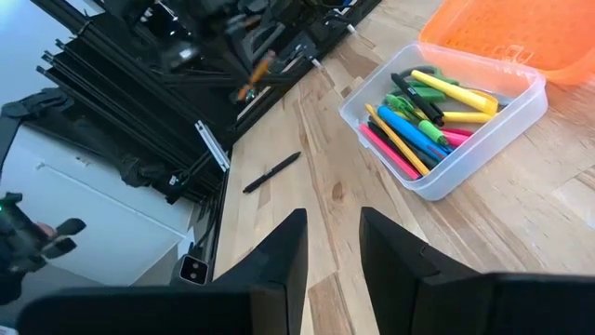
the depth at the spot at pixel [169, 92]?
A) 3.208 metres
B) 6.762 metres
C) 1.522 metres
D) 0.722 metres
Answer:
D
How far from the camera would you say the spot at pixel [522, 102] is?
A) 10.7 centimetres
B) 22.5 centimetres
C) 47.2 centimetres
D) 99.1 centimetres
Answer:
B
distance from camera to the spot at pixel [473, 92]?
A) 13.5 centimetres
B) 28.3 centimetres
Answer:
B
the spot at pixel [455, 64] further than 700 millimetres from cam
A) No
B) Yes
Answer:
A
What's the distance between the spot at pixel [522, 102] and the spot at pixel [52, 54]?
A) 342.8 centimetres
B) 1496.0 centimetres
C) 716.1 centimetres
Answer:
A
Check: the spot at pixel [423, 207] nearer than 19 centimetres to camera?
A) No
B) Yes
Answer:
A
